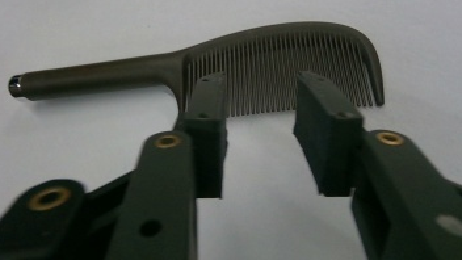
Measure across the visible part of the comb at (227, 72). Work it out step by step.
True size ≈ 21.5 cm
Endpoints: (9, 88), (378, 61)
Size in the image = √((378 - 9)² + (88 - 61)²) = 370 px
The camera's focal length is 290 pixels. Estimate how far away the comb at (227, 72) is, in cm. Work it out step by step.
Distance = focal length × true size / size in the image = 290 × 21.5 / 370 = 16.9 cm
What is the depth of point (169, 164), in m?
0.065
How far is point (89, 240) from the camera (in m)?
0.059
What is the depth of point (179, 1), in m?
0.196
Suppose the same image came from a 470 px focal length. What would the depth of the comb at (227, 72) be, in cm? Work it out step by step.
Distance = focal length × true size / size in the image = 470 × 21.5 / 370 = 27.3 cm
